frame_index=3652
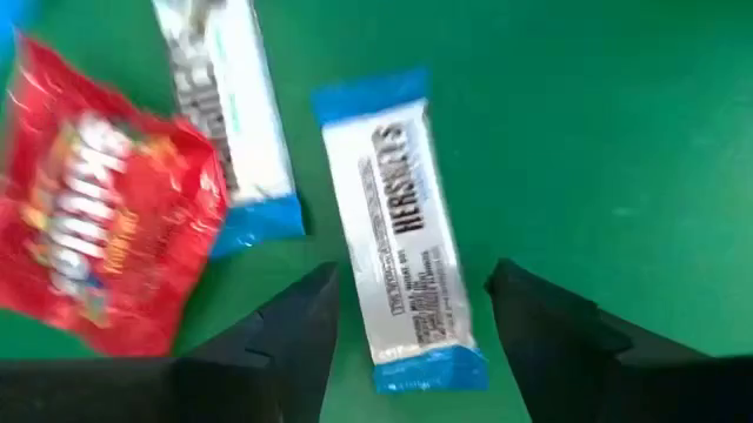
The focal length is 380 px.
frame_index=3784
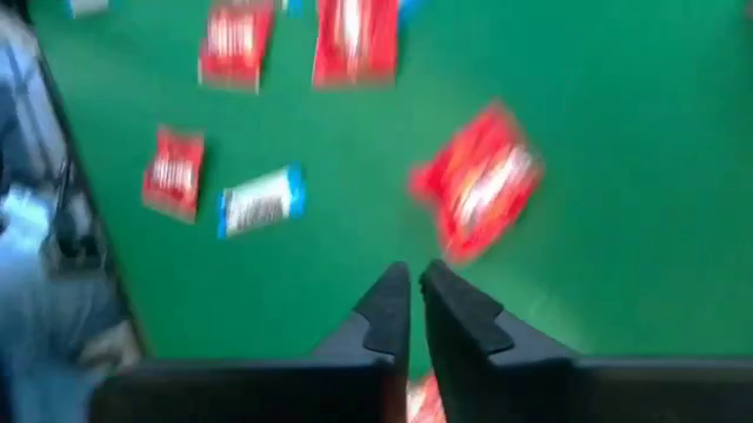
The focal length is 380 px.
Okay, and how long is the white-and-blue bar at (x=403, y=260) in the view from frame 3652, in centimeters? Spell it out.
ten centimetres
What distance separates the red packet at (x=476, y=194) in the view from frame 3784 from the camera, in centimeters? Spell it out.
twenty-four centimetres
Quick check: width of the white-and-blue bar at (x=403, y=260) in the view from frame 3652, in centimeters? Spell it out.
three centimetres
